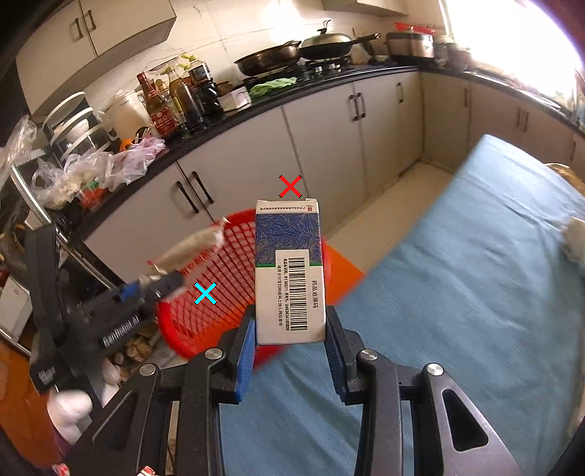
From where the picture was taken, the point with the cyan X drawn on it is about 12 inches away.
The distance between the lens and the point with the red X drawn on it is 34 inches.
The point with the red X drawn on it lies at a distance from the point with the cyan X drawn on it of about 26 inches.
